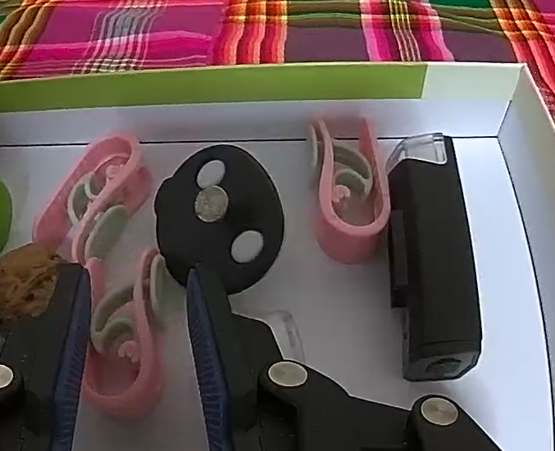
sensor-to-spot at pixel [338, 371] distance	14 centimeters
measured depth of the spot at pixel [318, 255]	16 centimeters
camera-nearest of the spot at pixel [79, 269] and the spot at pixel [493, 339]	The spot at pixel [79, 269]
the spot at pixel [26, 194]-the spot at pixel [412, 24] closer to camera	The spot at pixel [26, 194]
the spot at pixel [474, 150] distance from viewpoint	18 centimeters
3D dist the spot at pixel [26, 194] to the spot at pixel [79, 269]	8 centimeters
